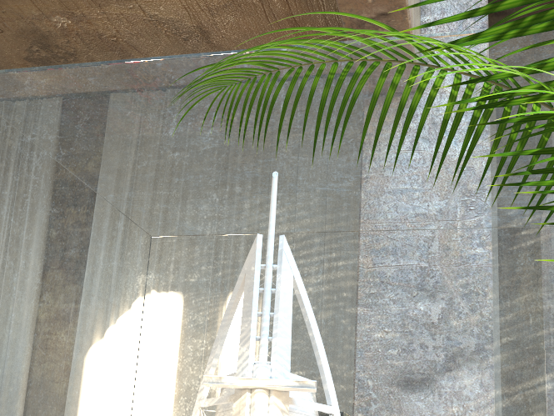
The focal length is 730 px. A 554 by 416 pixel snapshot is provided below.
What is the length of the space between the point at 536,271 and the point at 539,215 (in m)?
4.67

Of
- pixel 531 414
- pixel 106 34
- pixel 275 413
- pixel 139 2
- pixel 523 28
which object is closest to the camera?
pixel 523 28

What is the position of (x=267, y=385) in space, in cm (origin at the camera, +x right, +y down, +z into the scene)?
(-47, 893, 3619)

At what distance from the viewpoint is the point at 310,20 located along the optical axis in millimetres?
4668

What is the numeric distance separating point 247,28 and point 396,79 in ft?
14.5

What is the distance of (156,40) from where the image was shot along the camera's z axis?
4.99 metres

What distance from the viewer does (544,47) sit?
57217 millimetres

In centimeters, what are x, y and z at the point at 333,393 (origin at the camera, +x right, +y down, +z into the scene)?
(281, 922, 3556)

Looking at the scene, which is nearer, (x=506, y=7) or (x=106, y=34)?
(x=506, y=7)

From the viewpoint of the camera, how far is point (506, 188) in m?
58.2

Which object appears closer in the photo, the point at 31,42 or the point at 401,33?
the point at 401,33

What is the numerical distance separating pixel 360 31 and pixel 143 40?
4.74 m

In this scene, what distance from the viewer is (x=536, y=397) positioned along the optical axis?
57503 mm

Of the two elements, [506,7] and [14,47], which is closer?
[506,7]

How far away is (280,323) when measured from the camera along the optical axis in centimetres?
3706

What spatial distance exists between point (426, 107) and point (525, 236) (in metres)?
63.5

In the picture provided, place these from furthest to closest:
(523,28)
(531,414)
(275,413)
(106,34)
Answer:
(531,414) → (275,413) → (106,34) → (523,28)

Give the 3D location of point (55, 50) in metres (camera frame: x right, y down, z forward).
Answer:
(-1.50, -1.06, 5.19)

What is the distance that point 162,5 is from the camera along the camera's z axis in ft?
15.2

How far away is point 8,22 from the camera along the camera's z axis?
4926 millimetres

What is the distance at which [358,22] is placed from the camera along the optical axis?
3.76 meters

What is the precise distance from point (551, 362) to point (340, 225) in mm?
24014

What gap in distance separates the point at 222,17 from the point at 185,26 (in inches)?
10.4
